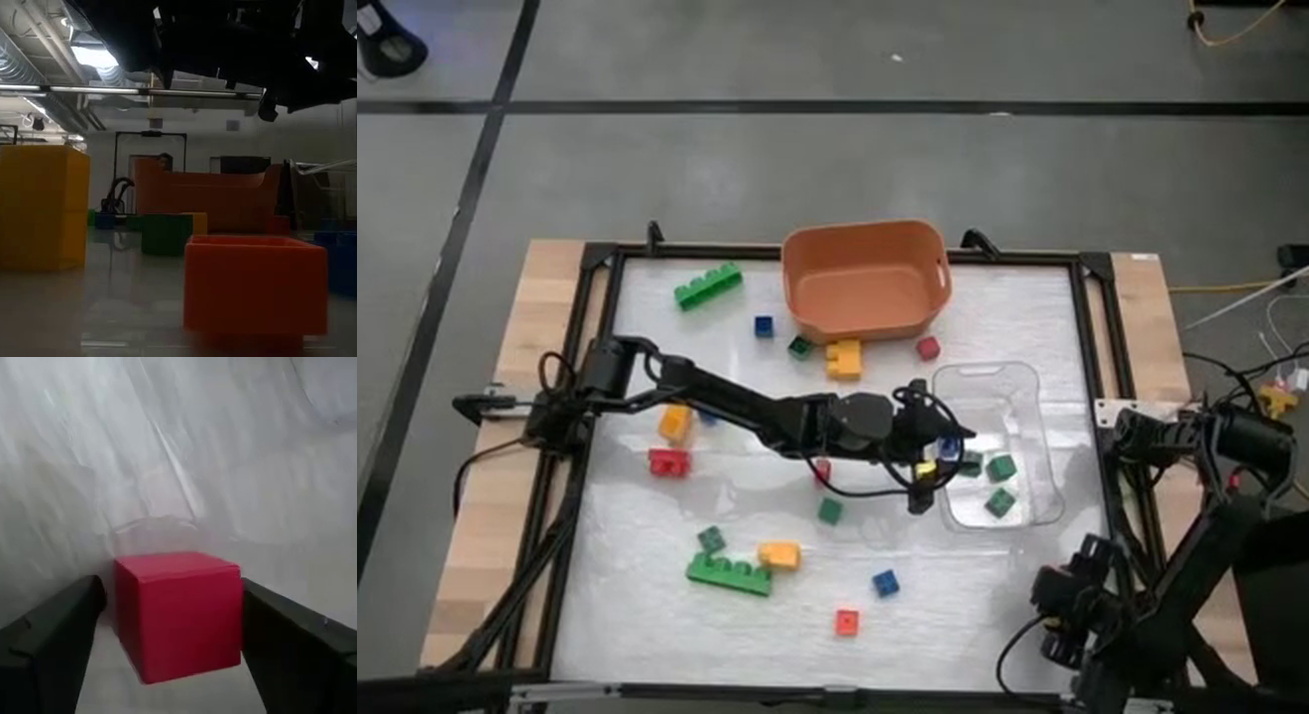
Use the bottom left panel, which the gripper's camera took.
Query: What's the z-distance of the red cube at 176,616 from the camera?
Result: I'd estimate 3.4 in.
